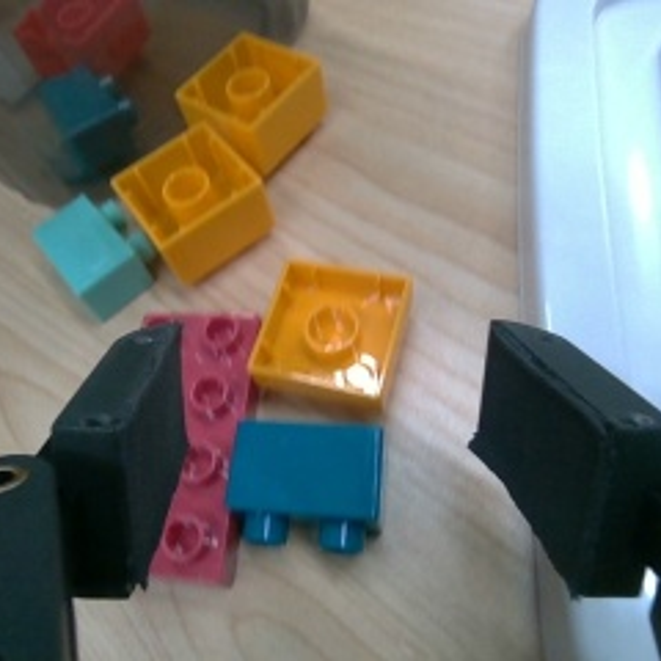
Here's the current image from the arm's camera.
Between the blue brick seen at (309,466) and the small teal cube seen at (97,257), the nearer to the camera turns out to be the blue brick.
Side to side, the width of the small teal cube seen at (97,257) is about 2 cm.
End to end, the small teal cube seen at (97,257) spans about 3 cm.
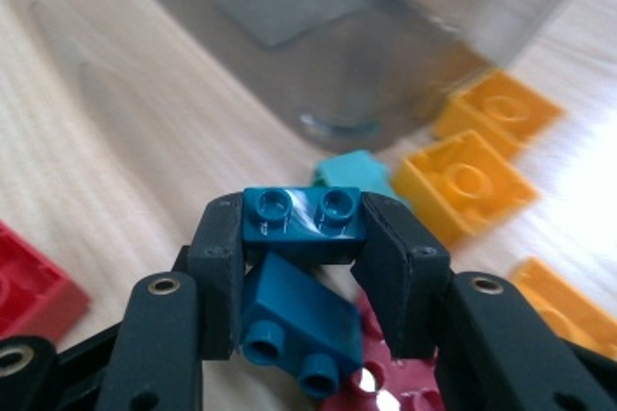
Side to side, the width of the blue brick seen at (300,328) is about 3 cm.
